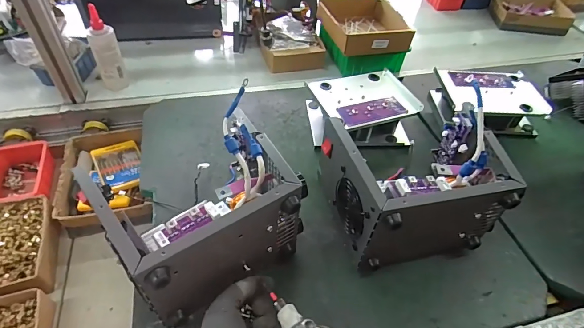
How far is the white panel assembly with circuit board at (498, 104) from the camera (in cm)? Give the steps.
Edge pixels: (433, 101), (551, 105)
Real size ≈ 25.8 cm
Apparent size = √((551 - 433)² + (105 - 101)²) = 118 px
Focal length ≈ 350 px
Distance from the camera = focal length · real size / apparent size = 350 · 25.8 / 118 = 76.5 cm
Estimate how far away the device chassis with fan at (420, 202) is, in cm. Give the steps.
Edge pixels: (322, 188), (526, 188)
Real size ≈ 31.0 cm
Apparent size = 526 - 322 = 204 px
Distance from the camera = focal length · real size / apparent size = 350 · 31.0 / 204 = 53.2 cm
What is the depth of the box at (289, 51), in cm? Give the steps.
Edge pixels: (258, 43), (323, 43)
Real size ≈ 17.3 cm
Apparent size = 323 - 258 = 65 px
Distance from the camera = focal length · real size / apparent size = 350 · 17.3 / 65 = 93.2 cm
